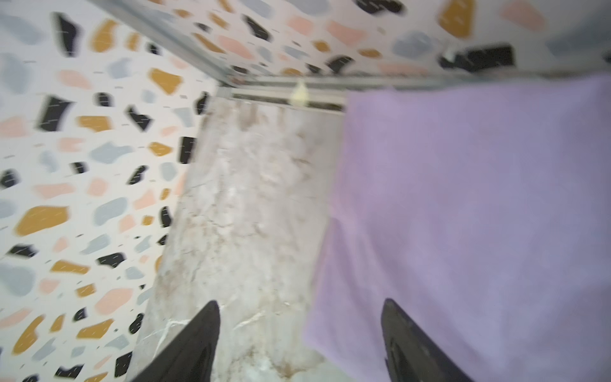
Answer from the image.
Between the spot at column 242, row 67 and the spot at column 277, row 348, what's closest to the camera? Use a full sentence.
The nearer to the camera, of the spot at column 242, row 67 and the spot at column 277, row 348, is the spot at column 277, row 348.
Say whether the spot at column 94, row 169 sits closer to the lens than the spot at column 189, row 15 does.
no
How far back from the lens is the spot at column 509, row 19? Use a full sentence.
Seen from the camera, the spot at column 509, row 19 lies at a depth of 15.7 cm.
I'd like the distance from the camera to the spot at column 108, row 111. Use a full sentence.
The spot at column 108, row 111 appears at a camera distance of 36.4 cm.
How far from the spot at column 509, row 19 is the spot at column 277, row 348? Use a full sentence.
The real-world distance between the spot at column 277, row 348 and the spot at column 509, row 19 is approximately 35.2 cm.
